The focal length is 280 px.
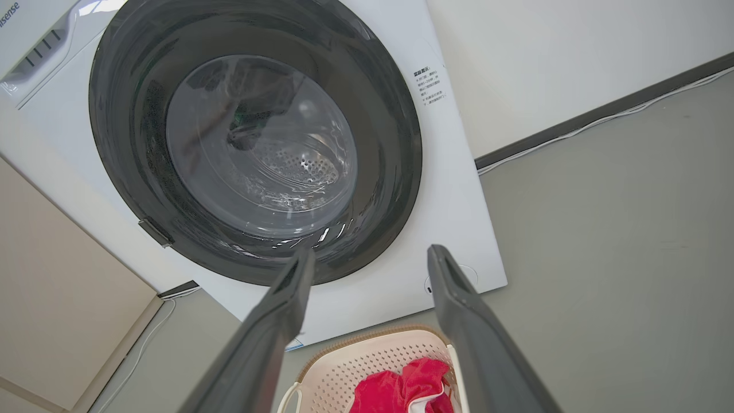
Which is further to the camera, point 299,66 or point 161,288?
point 161,288

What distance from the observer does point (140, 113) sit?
0.42m

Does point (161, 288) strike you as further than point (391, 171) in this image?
Yes

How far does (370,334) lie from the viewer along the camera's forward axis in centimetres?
53.2

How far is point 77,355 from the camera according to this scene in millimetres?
1247

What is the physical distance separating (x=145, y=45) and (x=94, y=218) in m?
1.49

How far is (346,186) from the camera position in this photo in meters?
0.51

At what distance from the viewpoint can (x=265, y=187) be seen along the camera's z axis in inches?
21.51

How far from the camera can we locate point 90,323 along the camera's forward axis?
4.374 feet

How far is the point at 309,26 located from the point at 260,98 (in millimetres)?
146

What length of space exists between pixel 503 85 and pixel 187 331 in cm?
164.4

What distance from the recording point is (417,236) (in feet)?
1.90

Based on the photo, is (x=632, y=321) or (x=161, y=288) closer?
(x=632, y=321)

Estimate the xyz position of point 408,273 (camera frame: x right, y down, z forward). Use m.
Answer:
(0.091, 0.102, 0.638)

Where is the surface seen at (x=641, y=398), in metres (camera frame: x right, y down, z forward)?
(0.413, 0.258, 0.402)

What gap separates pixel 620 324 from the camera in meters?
0.50

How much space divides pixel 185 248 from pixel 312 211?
26.7 cm

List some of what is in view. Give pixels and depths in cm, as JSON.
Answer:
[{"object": "basket", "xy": [372, 358], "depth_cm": 56.5}]
